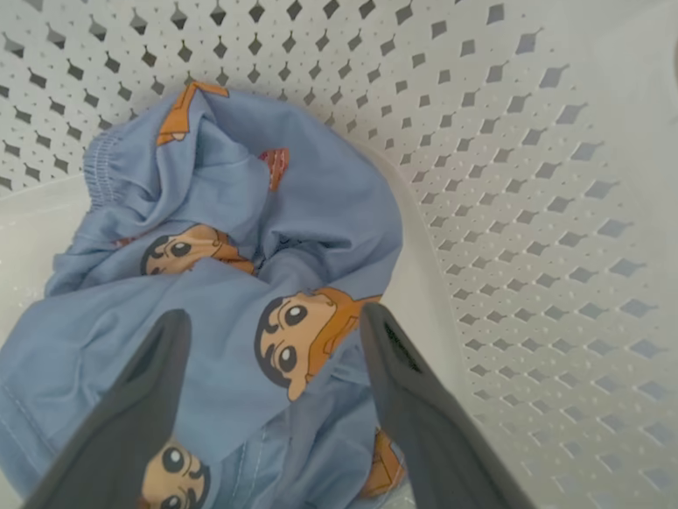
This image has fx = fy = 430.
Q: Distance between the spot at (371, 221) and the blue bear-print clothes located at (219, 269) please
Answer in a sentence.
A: The distance of the spot at (371, 221) from the blue bear-print clothes located at (219, 269) is about 6.3 centimeters.
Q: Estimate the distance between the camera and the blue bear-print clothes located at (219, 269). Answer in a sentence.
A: The estimated depth of the blue bear-print clothes located at (219, 269) from the camera is 14.7 centimeters.
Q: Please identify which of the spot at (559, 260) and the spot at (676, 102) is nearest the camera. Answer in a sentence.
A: Depth-wise, of the spot at (559, 260) and the spot at (676, 102), the nearer is the spot at (676, 102).
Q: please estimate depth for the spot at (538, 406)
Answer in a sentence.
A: The spot at (538, 406) has a depth from the camera of 18.2 centimeters.
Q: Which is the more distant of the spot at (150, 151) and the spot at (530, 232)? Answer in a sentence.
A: As for the spot at (150, 151) and the spot at (530, 232), the farther away is the spot at (530, 232).
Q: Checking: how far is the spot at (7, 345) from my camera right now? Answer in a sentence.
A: The distance from the camera to the spot at (7, 345) is 13.4 centimeters.
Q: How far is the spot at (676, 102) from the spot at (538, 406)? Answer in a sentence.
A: Between the spot at (676, 102) and the spot at (538, 406), the distance is 12.2 centimeters.
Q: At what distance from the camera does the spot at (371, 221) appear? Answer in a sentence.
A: The distance from the camera to the spot at (371, 221) is 17.2 centimeters.
